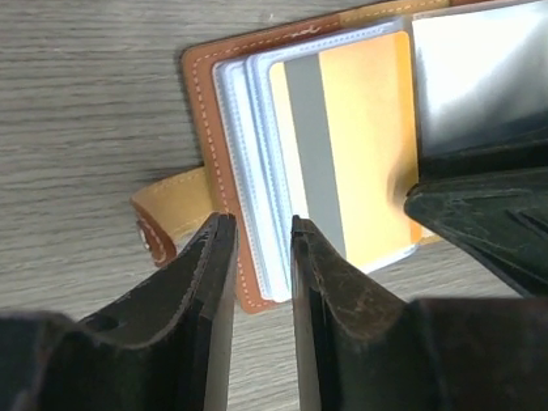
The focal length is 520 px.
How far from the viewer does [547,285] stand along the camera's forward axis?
0.184 metres

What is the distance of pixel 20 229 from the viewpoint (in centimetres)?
16.2

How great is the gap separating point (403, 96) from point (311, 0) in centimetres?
4.7

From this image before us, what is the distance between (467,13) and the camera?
0.588 feet

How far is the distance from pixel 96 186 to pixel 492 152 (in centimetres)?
14.1

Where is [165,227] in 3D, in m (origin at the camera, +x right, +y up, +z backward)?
(-0.036, -0.007, -0.171)

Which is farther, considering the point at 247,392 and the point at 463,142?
the point at 247,392

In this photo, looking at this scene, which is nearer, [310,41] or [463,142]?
[310,41]

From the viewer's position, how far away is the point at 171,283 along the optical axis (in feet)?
0.312

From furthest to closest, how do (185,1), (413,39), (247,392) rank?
(247,392), (413,39), (185,1)

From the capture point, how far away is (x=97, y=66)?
15.3 cm

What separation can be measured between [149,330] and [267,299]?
0.132m

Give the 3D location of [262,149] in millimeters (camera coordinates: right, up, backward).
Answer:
(-4, 19, -171)

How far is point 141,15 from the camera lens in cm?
15.2

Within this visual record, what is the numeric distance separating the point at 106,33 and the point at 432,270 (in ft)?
0.568

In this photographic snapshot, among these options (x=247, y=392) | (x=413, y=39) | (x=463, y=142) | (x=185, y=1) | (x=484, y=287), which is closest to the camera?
(x=185, y=1)

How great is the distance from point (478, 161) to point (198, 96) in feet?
0.350

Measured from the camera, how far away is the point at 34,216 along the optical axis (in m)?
0.162

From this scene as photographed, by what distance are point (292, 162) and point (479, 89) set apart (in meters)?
0.081

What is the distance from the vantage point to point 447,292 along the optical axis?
250 mm

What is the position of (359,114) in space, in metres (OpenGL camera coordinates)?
(0.030, 0.032, -0.178)

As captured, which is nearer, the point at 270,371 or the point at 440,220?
the point at 440,220

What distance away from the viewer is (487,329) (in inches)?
1.35
